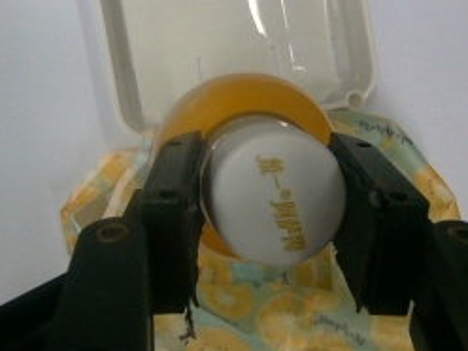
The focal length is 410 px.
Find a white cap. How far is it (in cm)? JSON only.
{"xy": [272, 182], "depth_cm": 8.9}
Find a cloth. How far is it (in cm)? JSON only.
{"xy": [278, 323], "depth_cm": 28.7}
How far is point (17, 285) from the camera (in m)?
0.328
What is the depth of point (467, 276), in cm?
6.2
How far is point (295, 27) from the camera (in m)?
0.349
